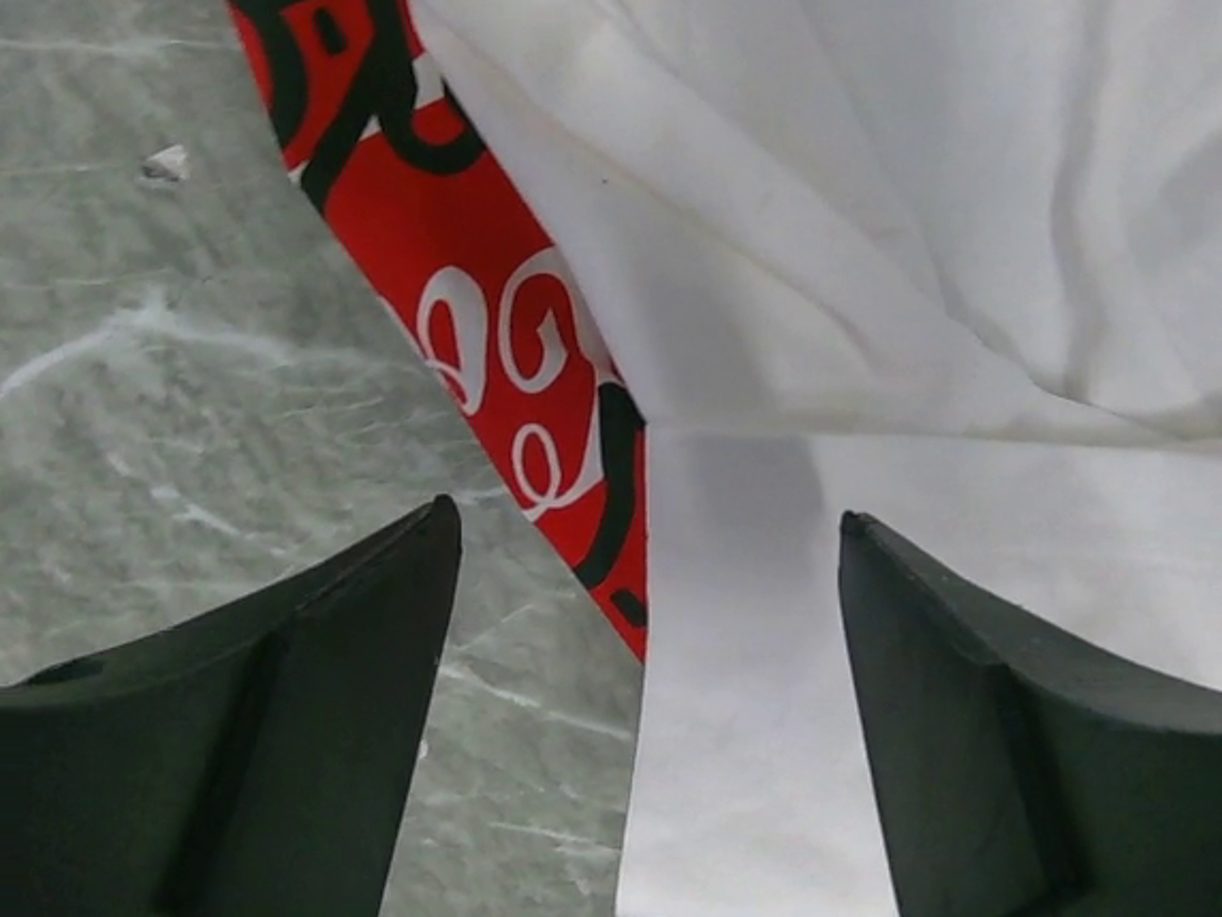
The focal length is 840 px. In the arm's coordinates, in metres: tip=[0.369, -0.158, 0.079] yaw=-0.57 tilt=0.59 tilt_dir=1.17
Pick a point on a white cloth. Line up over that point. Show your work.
White cloth: pixel (956, 221)
Going straight down, the gripper lands at: (668, 475)
Error right in the picture ≈ 0.061 m
Error up in the picture ≈ 0.051 m
Picture right, in the arm's axes = (cos(yaw), sin(yaw)) = (cos(-0.57), sin(-0.57)) = (0.842, -0.540)
Picture up, in the arm's axes = (-sin(yaw), cos(yaw)) = (0.540, 0.842)
Move = error right · picture right + error up · picture up = 0.061 · (0.842, -0.540) + 0.051 · (0.540, 0.842) = (0.079, 0.010) m
New position = tip + move = (0.369, -0.158) + (0.079, 0.010) = (0.448, -0.148) m
Length of the move = √(0.079² + 0.010²) = 0.080 m
Already lined up (within 0.02 m)? 0.080 ≥ 0.02, so no
